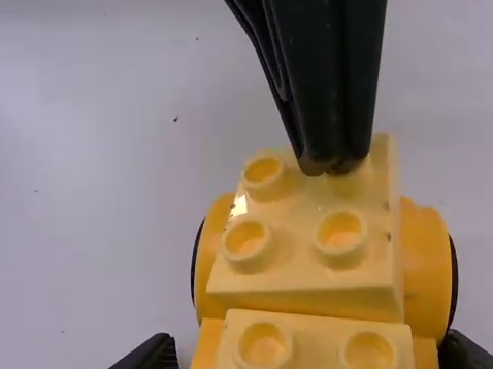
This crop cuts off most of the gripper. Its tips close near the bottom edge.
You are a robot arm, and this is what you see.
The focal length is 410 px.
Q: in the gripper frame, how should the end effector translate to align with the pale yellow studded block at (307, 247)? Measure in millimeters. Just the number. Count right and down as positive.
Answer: 0, -33
